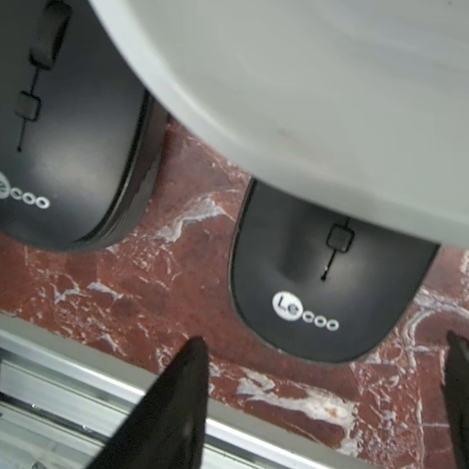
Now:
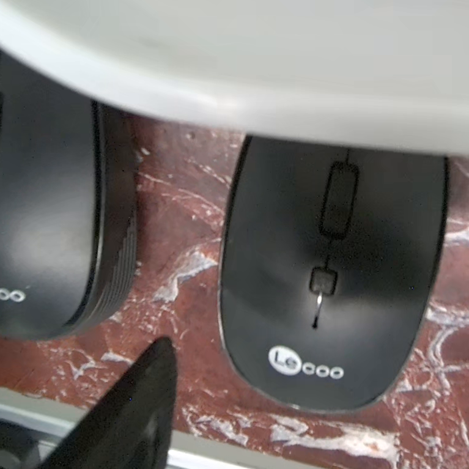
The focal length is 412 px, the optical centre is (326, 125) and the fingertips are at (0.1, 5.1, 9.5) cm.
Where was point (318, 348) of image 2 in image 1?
[321, 299]
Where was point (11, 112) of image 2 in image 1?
[74, 28]
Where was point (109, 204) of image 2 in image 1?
[146, 134]
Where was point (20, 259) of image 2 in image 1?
[54, 168]
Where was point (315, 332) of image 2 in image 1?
[322, 284]
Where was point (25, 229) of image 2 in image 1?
[66, 140]
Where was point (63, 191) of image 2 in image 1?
[111, 112]
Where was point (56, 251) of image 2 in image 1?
[90, 167]
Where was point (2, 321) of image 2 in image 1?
[10, 225]
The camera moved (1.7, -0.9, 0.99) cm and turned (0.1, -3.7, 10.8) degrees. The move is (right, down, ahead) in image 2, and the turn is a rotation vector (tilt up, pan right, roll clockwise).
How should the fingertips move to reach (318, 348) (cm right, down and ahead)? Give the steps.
In image 1: (321, 299)
Lens distortion: small
Corrected for the turn = (321, 299) rotated by (-0.1, 3.7, -10.8) degrees = (380, 296)
Shift in x = 380 - 318 = 62 px
Pixels from centre = 380 - 326 = 54 px
Depth = (focal length * move right - pixels from centre * move ahead) / shift = (412 * 1.7 - 54 * 0.99) / 62 = (700.4 - 53.46) / 62 = 646.94 / 62 = 10.4 cm
Right of the camera ~ -0.2 cm
Down from the camera ~ 5.2 cm
Offset = (right, down, depth) - fingertips = (-0.2, 5.2, 10.4) - (0.1, 5.1, 9.5) = (-0.3, 0.1, 0.9) cm
Between the fingers? maybe
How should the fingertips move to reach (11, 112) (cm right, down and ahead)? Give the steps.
In image 1: (74, 28)
Lens distortion: small
Corrected for the turn = (74, 28) rotated by (-0.1, 3.7, -10.8) degrees = (96, 77)
Shift in x = 96 - 11 = 85 px
Pixels from centre = 96 - 326 = -230 px
Depth = (focal length * move right - pixels from centre * move ahead) / shift = (412 * 1.7 - (-230) * 0.99) / 85 = (700.4 - (-227.7)) / 85 = 928.1 / 85 = 10.9 cm
Right of the camera = (x - centre x) * depth / focal length = (11 - 326) * 10.9 / 412 = -8.3 cm
Down from the camera = (y - centre y) * depth / focal length = (112 - 125) * 10.9 / 412 = -0.3 cm
Offset = (right, down, depth) - fingertips = (-8.3, -0.3, 10.9) - (0.1, 5.1, 9.5) = (-8.4, -5.4, 1.4) cm
Between the fingers? no
